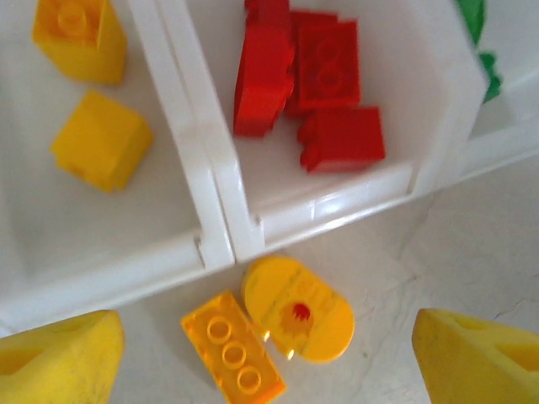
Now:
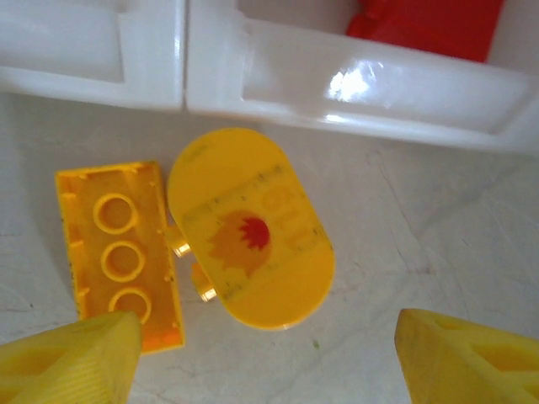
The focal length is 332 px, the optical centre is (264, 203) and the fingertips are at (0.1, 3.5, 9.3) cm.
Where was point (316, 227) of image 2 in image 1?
[331, 293]
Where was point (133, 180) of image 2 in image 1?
[221, 307]
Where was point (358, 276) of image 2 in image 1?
[372, 301]
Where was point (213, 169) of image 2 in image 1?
[266, 287]
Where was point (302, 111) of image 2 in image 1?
[301, 233]
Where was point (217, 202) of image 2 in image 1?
[275, 303]
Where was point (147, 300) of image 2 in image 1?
[256, 371]
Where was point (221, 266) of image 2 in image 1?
[291, 336]
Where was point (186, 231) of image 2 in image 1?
[265, 325]
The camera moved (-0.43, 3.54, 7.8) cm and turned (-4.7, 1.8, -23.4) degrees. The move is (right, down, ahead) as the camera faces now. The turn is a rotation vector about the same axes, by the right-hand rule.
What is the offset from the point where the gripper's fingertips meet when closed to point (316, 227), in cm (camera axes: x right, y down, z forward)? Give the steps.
Same point in image 1: (331, 293)
Lens distortion: small
Without the rotation = (331, 293) rotated by (4.7, -1.8, 23.4) degrees = (284, 281)
Parallax in y = 281 - 227 = 54 px
Pixels from centre = 281 - 203 = 78 px
Depth = (focal length * move down - pixels from centre * move ahead) / parallax = (332 * 3.54 - 78 * 7.8) / 54 = (1175.28 - 608.4) / 54 = 566.88 / 54 = 10.5 cm
Right of the camera = (x - centre x) * depth / focal length = (316 - 264) * 10.5 / 332 = 1.6 cm
Down from the camera = (y - centre y) * depth / focal length = (227 - 203) * 10.5 / 332 = 0.8 cm
From the fingertips = (right, down, depth) - fingertips = (1.6, 0.8, 10.5) - (0.1, 3.5, 9.3) = (1.5, -2.7, 1.2) cm
Is that point where the fingertips would close? no
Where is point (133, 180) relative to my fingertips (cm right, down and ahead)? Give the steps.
Same point in image 1: (221, 307)
Lens distortion: small
Without the rotation = (221, 307) rotated by (4.7, -1.8, 23.4) degrees = (180, 252)
Parallax in y = 252 - 180 = 72 px
Pixels from centre = 252 - 203 = 49 px
Depth = (focal length * move down - pixels from centre * move ahead) / parallax = (332 * 3.54 - 49 * 7.8) / 72 = (1175.28 - 382.2) / 72 = 793.08 / 72 = 11.0 cm
Right of the camera = (x - centre x) * depth / focal length = (133 - 264) * 11.0 / 332 = -4.3 cm
Down from the camera = (y - centre y) * depth / focal length = (180 - 203) * 11.0 / 332 = -0.8 cm
From the fingertips = (right, down, depth) - fingertips = (-4.3, -0.8, 11.0) - (0.1, 3.5, 9.3) = (-4.4, -4.3, 1.7) cm
Is that point where the fingertips would close? no
